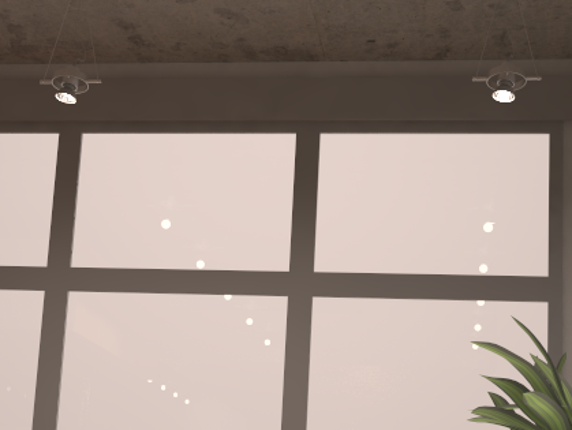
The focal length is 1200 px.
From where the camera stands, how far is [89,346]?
4.89m

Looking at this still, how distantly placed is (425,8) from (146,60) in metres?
1.27

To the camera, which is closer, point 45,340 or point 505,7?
point 505,7

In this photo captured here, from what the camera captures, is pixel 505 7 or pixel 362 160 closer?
pixel 505 7

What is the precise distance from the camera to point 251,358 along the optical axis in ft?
15.7

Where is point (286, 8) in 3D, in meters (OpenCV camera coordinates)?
(0.00, -0.78, 4.63)

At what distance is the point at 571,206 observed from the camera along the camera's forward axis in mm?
4792

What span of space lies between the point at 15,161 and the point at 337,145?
138 centimetres

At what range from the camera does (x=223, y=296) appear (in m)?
4.87

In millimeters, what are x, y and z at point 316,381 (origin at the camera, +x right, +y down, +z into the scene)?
(118, 658, 4726)

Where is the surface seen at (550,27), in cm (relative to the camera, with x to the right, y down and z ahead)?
(101, -71, 468)

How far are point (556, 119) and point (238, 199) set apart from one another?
1.32 meters

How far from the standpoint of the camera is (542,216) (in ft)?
15.7

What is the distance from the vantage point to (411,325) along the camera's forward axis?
4.74 meters

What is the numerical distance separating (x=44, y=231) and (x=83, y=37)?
0.82 meters

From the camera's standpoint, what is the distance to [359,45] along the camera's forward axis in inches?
194

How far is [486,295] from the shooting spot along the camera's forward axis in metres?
4.73

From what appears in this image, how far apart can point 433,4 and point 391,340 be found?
1290 mm

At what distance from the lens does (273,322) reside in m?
4.81

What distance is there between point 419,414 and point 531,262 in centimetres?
74

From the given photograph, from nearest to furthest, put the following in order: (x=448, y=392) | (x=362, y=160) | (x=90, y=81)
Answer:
(x=90, y=81) < (x=448, y=392) < (x=362, y=160)

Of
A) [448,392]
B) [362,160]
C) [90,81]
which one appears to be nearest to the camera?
[90,81]
